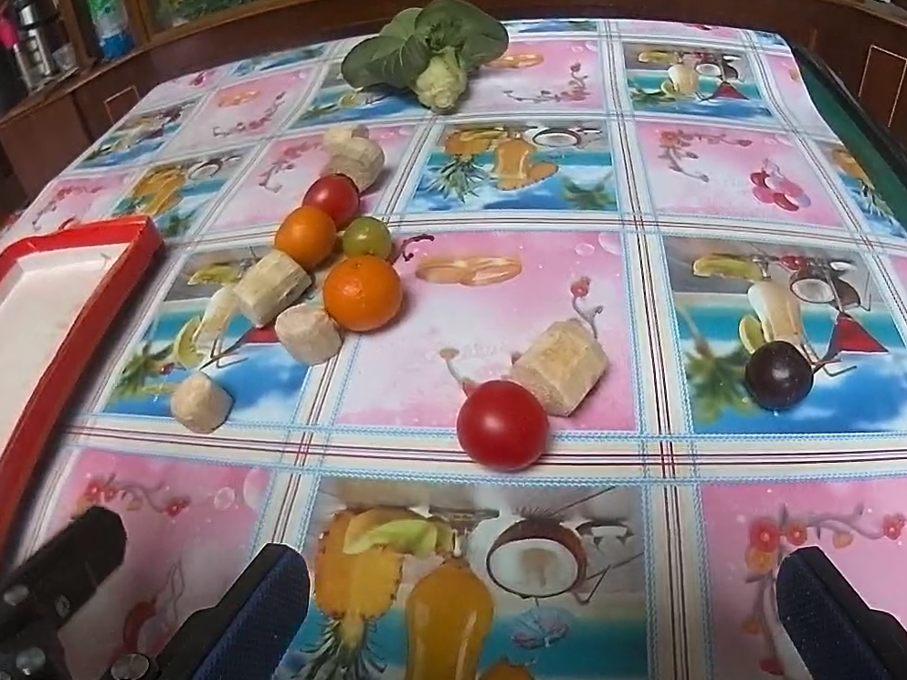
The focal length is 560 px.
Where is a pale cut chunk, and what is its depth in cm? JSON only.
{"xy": [565, 365], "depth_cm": 20.3}
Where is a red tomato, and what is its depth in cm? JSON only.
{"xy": [501, 425], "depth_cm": 18.7}
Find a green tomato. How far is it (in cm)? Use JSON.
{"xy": [365, 236], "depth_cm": 26.1}
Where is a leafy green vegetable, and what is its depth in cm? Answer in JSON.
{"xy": [429, 51], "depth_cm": 37.5}
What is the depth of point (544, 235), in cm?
28.8
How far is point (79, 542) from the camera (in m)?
0.10
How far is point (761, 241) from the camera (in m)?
0.28
